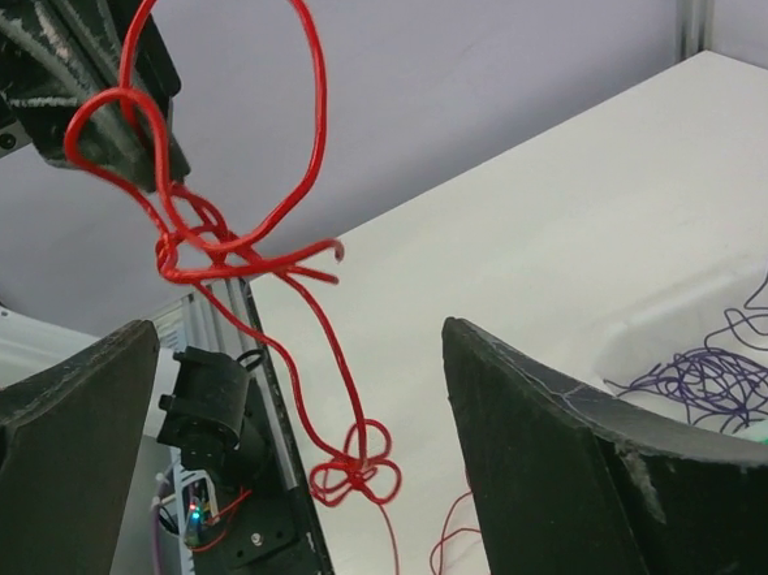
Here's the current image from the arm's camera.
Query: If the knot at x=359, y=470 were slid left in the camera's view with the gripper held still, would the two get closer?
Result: Yes
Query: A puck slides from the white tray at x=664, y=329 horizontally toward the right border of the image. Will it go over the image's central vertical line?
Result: No
